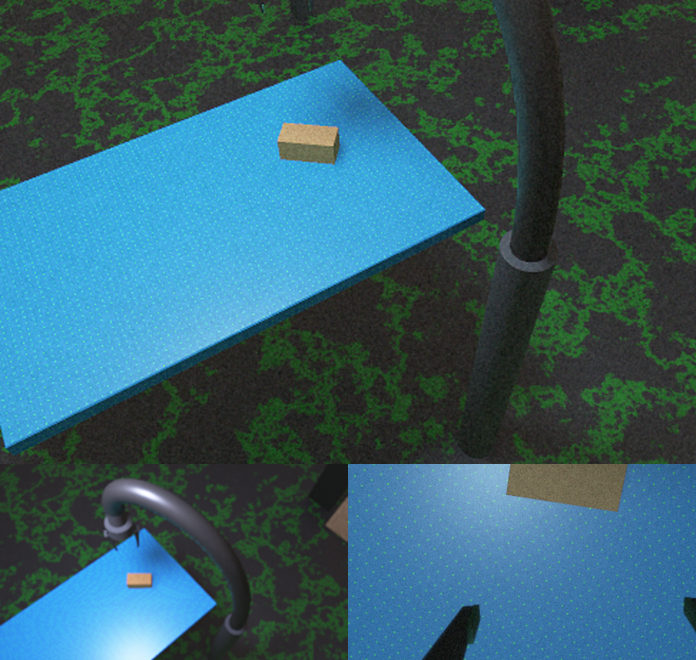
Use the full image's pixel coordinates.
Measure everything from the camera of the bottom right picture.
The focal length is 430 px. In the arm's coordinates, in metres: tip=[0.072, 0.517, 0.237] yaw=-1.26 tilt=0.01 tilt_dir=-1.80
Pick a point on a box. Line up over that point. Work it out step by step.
Box: at (566, 472)
Spot straight below the gripper: (557, 471)
Offset right in the image: about 0.008 m
Offset up in the image: about -0.001 m
Image right, in the arm's axes = (cos(yaw), sin(yaw)) = (cos(-1.26), sin(-1.26)) = (0.306, -0.952)
Image up, in the arm's axes = (-sin(yaw), cos(yaw)) = (0.952, 0.306)
Move = offset right * image right + offset up * image up = 0.008 * (0.306, -0.952) + (-0.001) * (0.952, 0.306) = (0.001, -0.008) m
New position = tip + move = (0.072, 0.517) + (0.001, -0.008) = (0.073, 0.509) m
Length of the move = sqrt(0.001^2 + (-0.008)^2) = 0.008 m
Lined up already (within 0.02 m)? 0.008 < 0.02, so yes
